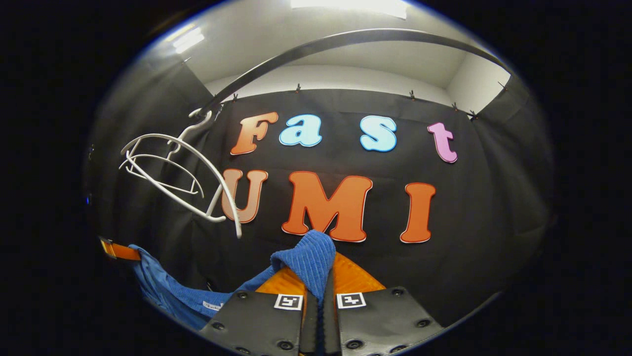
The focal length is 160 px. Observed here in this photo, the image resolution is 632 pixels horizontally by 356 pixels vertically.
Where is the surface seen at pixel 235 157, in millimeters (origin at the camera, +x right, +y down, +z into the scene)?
(-425, -141, 735)

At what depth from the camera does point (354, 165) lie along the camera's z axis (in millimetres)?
612

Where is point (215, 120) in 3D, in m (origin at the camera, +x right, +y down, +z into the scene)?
(-0.712, -0.484, 0.849)

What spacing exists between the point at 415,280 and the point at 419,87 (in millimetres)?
2157

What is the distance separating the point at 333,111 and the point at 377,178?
1.437 feet

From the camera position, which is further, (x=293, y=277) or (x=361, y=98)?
(x=361, y=98)

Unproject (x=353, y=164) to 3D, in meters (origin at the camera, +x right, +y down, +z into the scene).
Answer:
(0.145, -0.079, 0.614)

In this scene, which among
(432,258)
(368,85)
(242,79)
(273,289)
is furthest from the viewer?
(368,85)

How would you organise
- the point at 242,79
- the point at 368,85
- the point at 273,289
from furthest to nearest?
the point at 368,85
the point at 242,79
the point at 273,289

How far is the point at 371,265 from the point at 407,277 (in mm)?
191

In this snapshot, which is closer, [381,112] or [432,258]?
[432,258]

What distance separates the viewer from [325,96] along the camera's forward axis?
30.70 inches

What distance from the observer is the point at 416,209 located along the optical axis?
532 millimetres

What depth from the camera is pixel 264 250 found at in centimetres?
64.1

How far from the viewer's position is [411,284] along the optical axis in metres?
0.447

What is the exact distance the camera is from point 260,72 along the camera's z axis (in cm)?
13.8

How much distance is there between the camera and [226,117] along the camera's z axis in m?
0.832

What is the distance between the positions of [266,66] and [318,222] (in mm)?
554

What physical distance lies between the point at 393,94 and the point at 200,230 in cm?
154.4

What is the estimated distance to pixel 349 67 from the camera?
1532 millimetres

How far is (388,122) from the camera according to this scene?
653 mm

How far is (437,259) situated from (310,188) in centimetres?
66.7

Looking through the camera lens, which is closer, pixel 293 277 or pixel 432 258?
pixel 293 277
